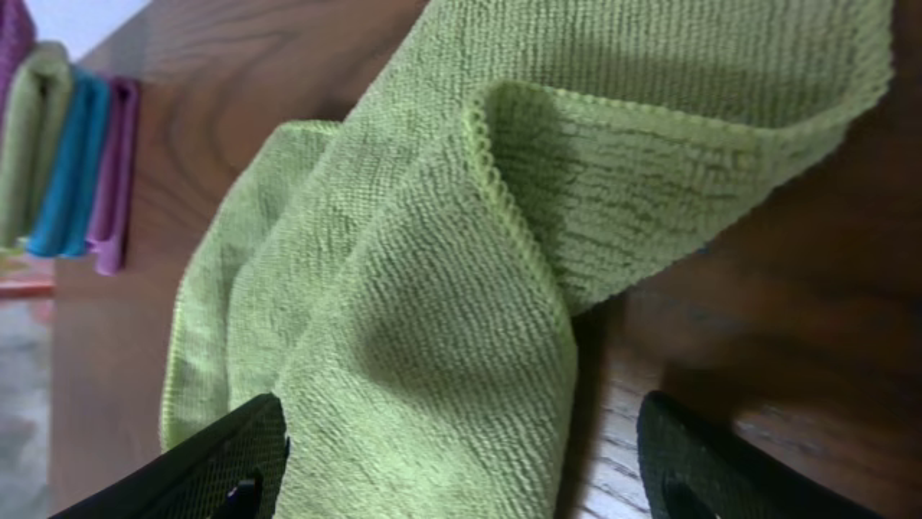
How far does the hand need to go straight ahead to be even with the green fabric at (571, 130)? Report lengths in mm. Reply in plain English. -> Looking down the gripper's axis, the fingertips are behind the green fabric at (571, 130) by 14 millimetres.
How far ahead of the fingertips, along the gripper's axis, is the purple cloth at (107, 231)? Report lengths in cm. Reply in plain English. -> For the fingertips to be even with the purple cloth at (107, 231), the arm must advance 27.7 centimetres.
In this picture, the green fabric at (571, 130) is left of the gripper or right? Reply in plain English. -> In the photo, the green fabric at (571, 130) is found to the right of the gripper.
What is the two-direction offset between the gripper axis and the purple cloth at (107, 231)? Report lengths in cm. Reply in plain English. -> Aligning the claw with the purple cloth at (107, 231) in gripper coordinates takes 28.6 centimetres to the left and 6.6 centimetres down.
